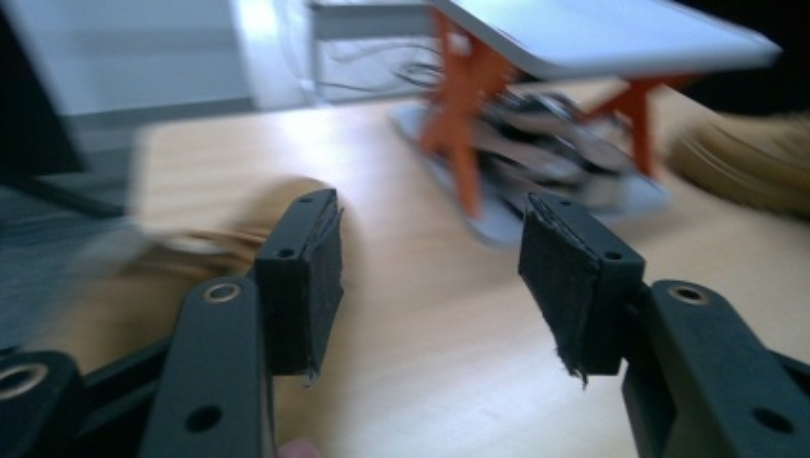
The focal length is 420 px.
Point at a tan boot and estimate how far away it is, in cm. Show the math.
Pixel: (740, 155)
Edge pixels: (738, 117), (738, 201)
Span in pixels = 201 - 117 = 84 px
True span: about 9.5 cm
Distance from the camera = focal length * true span / span in pixels = 420 * 9.5 / 84 = 47.5 cm
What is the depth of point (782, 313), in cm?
35.3
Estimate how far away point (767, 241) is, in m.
0.424
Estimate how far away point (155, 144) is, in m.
0.451
